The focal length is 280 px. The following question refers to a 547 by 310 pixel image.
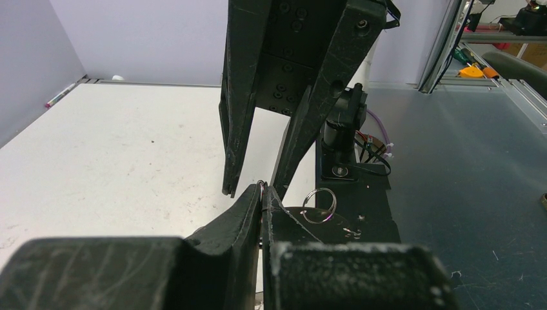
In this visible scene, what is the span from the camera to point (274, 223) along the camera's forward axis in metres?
0.09

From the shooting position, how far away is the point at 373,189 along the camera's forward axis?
51.1 cm

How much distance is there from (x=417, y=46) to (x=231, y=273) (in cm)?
82.9

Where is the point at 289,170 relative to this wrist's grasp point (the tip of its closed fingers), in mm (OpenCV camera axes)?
(15, -10, 18)

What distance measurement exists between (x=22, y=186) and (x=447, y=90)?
1.03 meters

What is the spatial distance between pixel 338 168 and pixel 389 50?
40.5cm

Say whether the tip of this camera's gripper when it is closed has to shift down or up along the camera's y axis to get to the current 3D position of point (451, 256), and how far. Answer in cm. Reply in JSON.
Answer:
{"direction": "down", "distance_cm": 13.1}

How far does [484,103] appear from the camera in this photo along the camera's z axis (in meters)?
0.72

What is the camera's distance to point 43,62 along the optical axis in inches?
29.77

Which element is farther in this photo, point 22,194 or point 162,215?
point 22,194

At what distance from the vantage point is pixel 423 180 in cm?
52.9

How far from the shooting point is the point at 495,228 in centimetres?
45.1

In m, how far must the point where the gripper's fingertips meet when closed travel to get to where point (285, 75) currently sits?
0.08

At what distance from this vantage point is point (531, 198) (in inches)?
19.40

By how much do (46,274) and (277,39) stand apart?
15.8 centimetres

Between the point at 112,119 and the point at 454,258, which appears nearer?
the point at 454,258

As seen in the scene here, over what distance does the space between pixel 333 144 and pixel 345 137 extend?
0.096 feet

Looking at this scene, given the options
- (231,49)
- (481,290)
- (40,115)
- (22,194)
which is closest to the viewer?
(231,49)

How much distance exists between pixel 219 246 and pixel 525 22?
1.56m

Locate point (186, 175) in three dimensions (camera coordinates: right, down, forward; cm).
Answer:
(-16.9, 3.4, 55.0)

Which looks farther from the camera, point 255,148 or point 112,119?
point 112,119

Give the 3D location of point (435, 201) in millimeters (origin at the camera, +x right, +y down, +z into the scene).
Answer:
(290, 76, 493)

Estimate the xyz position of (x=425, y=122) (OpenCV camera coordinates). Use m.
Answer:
(0.367, -0.086, 0.663)

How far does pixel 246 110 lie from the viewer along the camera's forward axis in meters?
0.16

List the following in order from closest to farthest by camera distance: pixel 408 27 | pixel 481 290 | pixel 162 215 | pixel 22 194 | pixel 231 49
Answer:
1. pixel 231 49
2. pixel 481 290
3. pixel 162 215
4. pixel 22 194
5. pixel 408 27

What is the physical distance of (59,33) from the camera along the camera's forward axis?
0.79 meters

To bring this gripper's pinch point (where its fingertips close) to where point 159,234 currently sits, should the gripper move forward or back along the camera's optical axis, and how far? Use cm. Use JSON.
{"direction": "forward", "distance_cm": 30.7}
